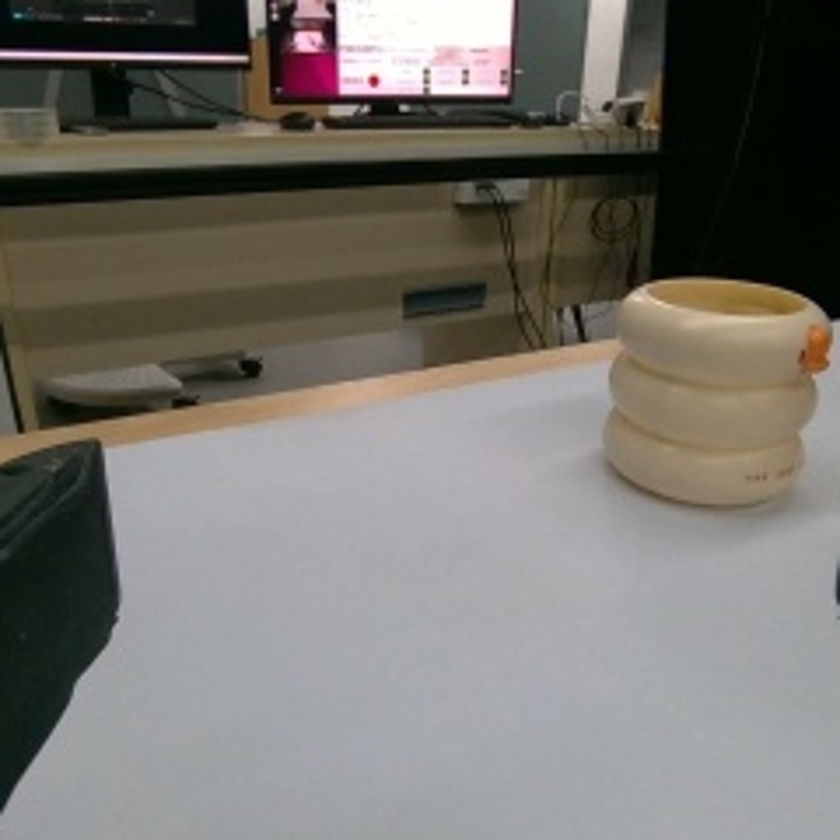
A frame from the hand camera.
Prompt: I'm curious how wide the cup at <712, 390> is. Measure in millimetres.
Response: Just about 98 millimetres.

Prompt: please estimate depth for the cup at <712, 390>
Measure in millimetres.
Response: Approximately 360 millimetres.

